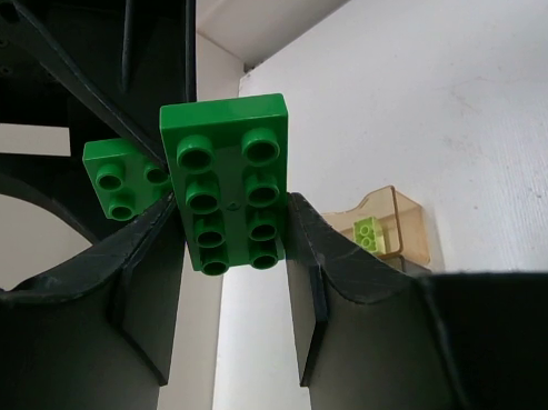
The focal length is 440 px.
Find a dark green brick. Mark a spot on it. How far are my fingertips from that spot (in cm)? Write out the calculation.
Where the fingertips would meet: pixel (233, 201), depth: about 14.9 cm
Dark green brick: pixel (229, 172), depth: about 11.8 cm
Forward = object depth - fingertip depth = 11.8 - 14.9 = -3.1 cm
Right of the fingertips: about 0.0 cm
Down from the fingertips: about -1.1 cm
Total distance = sqrt(forward^2 + right^2 + down^2) = sqrt((-3.1)^2 + 0.0^2 + (-1.1)^2) = 3.3 cm
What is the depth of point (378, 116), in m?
0.638
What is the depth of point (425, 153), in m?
0.554
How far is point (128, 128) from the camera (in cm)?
13.8
